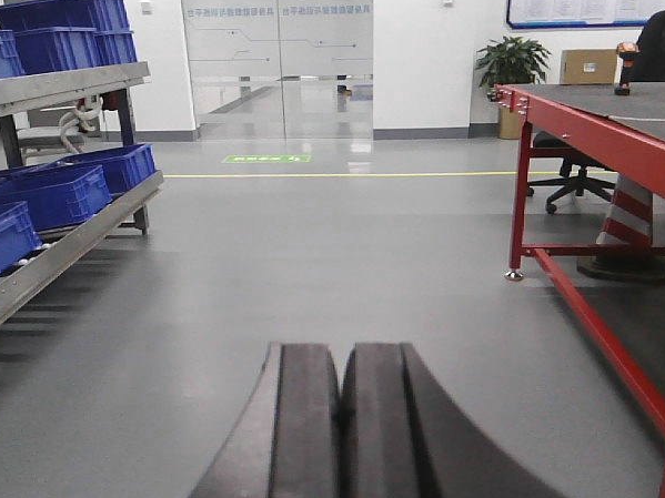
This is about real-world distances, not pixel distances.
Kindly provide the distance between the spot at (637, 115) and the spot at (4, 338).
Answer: 2.2 metres
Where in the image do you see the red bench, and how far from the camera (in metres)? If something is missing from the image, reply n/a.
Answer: (607, 140), 1.4 metres
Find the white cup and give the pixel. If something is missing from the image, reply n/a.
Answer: n/a
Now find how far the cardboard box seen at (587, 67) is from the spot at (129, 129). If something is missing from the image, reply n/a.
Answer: 2.2 metres
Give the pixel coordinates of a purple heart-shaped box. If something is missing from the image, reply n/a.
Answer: n/a
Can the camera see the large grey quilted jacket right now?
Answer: nope
